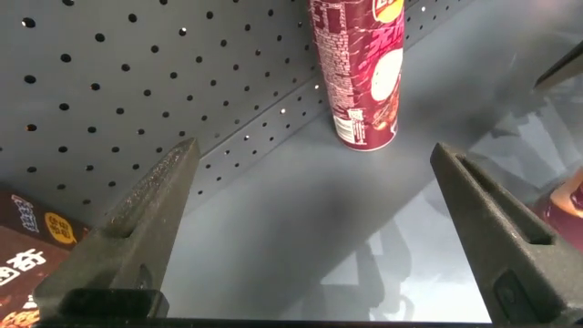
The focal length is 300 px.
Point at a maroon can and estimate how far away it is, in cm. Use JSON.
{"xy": [357, 25], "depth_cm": 21.0}
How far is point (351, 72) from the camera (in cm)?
24.0
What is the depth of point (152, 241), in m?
0.083
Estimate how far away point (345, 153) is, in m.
0.328
